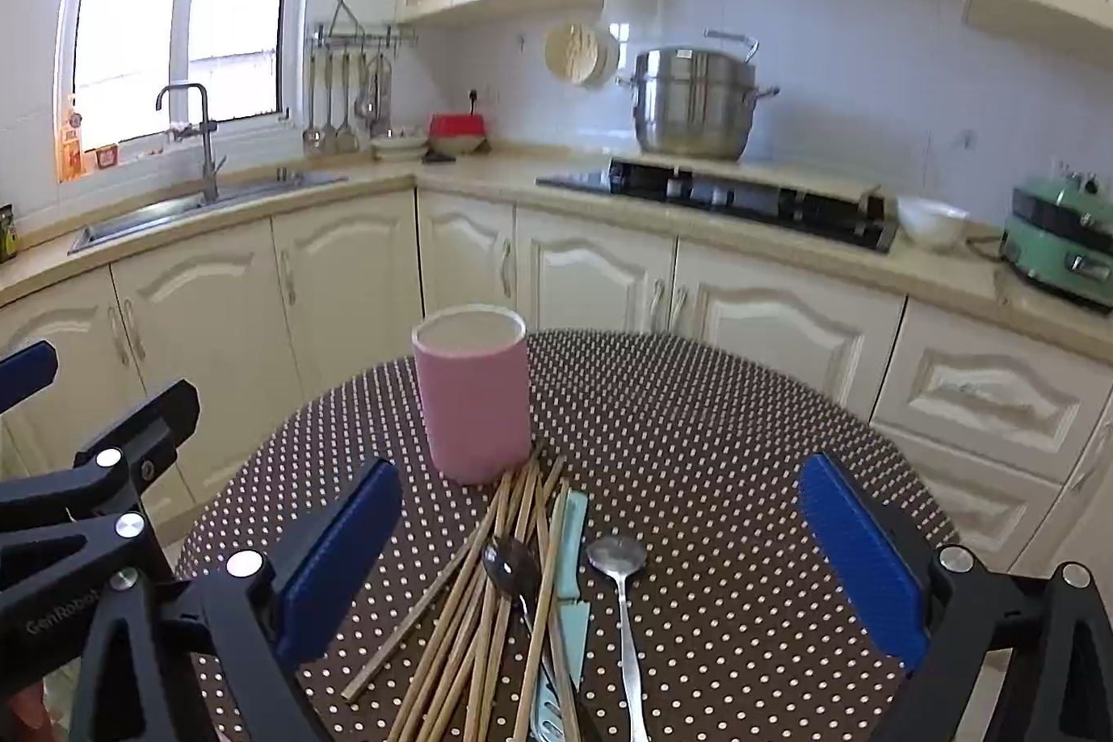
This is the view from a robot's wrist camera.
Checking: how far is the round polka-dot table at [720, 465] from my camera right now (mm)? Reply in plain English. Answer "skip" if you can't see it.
Roughly 384 mm.
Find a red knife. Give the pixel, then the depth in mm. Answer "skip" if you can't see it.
skip
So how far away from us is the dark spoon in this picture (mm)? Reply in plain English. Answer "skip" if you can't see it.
Maybe 256 mm.
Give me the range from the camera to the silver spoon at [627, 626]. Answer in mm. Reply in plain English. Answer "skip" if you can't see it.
239 mm or so.
